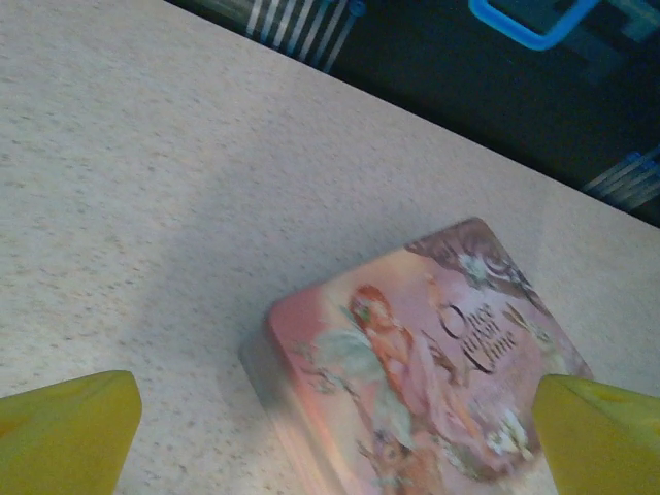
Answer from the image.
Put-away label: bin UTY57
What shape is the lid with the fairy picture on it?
It is roughly square with rounded corners.

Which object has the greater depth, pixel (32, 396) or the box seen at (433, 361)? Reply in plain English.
Probably the box seen at (433, 361).

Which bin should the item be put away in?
Bin UTY57

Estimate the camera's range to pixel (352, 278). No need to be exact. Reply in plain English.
Close to 11 inches.

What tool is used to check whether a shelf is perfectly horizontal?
A spirit level

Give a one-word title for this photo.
Keepsake

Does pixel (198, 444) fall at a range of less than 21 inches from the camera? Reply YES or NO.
YES.

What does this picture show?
A decorated pink tin with a fairy picture sits on a pale speckled surface between two yellow gripper fingers, with a dark object with blue parts behind it.

